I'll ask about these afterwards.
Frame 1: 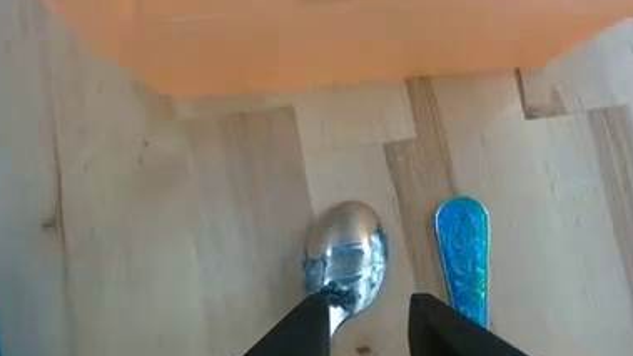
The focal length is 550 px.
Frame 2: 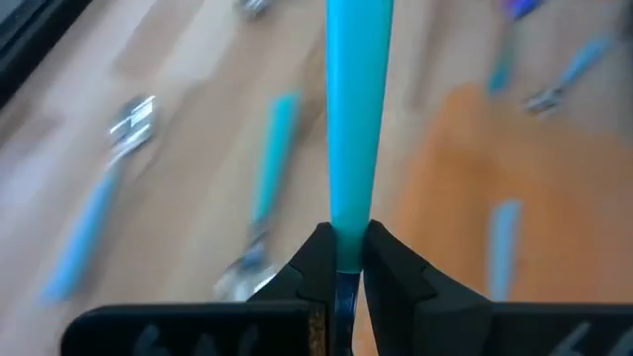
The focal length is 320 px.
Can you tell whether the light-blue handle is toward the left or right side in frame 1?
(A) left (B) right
(B) right
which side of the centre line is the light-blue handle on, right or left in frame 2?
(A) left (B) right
(A) left
